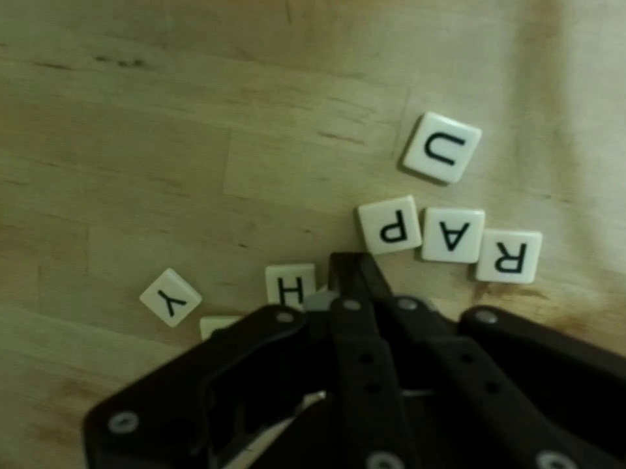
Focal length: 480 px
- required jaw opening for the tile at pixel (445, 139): 0.019 m.
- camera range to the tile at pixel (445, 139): 0.152 m.
